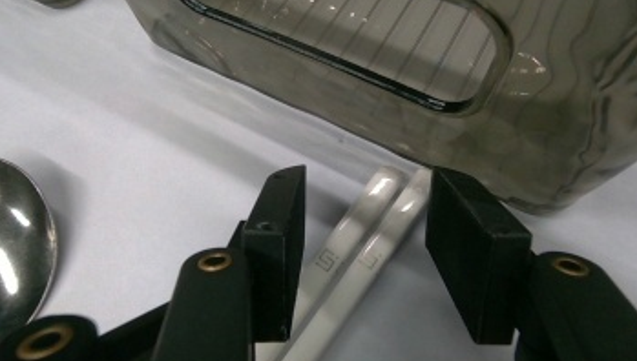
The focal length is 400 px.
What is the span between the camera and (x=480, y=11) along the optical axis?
62 mm

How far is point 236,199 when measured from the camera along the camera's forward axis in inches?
4.65

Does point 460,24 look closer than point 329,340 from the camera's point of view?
No

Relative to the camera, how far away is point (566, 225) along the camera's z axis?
0.107m

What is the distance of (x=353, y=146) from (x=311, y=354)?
59 millimetres

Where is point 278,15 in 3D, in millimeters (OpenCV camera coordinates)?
(-14, -60, 142)

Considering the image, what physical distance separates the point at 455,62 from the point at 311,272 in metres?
0.081

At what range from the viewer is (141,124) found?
0.429ft

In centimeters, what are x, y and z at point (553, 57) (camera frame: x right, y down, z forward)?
(3.8, -2.0, 6.2)

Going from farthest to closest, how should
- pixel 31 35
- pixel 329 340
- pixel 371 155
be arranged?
pixel 31 35, pixel 371 155, pixel 329 340

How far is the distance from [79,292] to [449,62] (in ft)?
0.427

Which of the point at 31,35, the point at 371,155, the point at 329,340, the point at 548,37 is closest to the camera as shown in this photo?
the point at 548,37

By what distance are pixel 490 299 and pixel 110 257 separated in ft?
0.329

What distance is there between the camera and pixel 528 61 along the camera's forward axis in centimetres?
6.5

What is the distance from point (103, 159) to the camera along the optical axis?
0.127m

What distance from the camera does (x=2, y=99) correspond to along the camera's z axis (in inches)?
5.49

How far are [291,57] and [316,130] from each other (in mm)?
28

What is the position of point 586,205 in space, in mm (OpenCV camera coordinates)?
(75, 7, 109)

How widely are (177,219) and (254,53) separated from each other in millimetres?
53

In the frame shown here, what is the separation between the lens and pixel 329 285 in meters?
0.105

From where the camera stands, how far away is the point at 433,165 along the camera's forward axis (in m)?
0.112

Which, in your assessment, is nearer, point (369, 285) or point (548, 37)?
point (548, 37)

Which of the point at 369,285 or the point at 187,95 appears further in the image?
the point at 187,95
